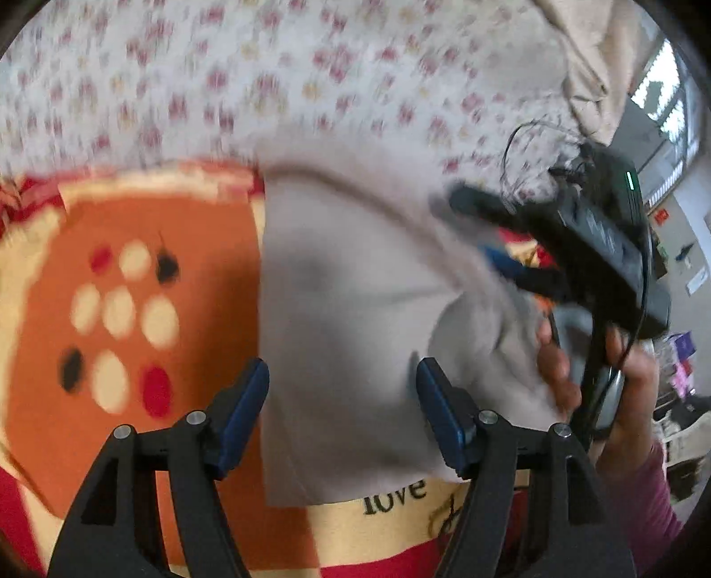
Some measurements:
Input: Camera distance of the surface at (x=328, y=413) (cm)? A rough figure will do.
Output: 12cm
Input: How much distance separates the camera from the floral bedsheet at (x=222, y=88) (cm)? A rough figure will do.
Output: 23cm
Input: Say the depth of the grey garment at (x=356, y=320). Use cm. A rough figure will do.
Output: 14cm
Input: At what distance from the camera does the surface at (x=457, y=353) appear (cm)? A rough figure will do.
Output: 13cm
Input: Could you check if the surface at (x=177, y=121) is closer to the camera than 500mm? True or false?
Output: True
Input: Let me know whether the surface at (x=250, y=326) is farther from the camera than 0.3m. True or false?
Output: False
